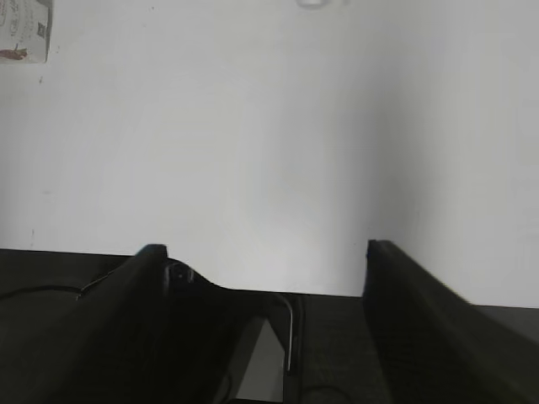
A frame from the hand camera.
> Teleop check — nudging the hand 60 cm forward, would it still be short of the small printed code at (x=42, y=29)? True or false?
False.
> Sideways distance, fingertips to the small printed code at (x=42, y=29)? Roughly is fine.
0.19 m to the left.
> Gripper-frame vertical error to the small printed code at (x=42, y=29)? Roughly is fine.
0.05 m up.
